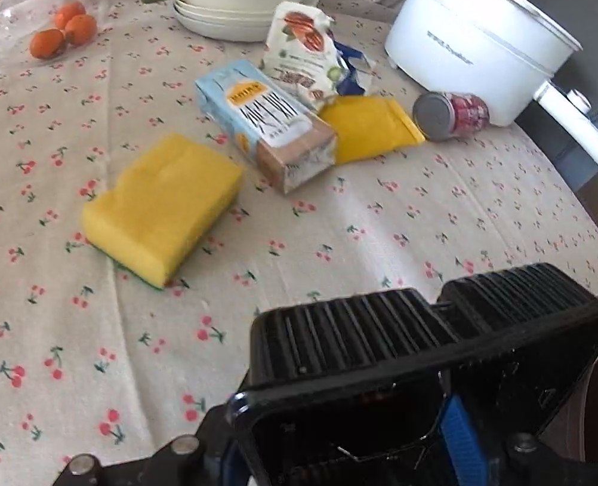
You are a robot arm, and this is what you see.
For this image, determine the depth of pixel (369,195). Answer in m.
0.268 m
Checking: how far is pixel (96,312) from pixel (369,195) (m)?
0.200 m
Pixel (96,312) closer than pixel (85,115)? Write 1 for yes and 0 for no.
1
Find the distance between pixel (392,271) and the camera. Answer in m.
0.237 m
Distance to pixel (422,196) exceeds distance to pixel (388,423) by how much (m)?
0.186 m
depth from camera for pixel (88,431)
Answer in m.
0.141 m
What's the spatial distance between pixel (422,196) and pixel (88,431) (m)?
0.285 m
